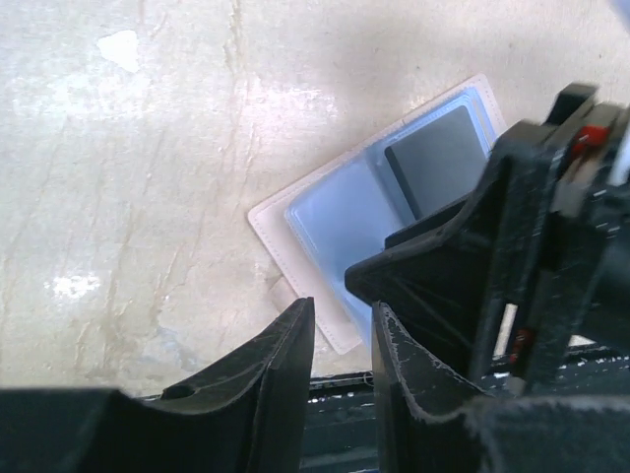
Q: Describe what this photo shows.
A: A black gripper reaches in from the right and bottom over a pale, worn, speckled surface. Near its fingers lies a flat item with a blue inside, a pale stitched border and a dark grey panel, which looks like an open wallet or case. A dark strip runs along the lower edge of the surface.
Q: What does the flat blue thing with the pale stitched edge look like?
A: An open wallet or case
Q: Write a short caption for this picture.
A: Black gripper over a blue-lined wallet or case
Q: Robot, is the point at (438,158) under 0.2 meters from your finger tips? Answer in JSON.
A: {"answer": true}
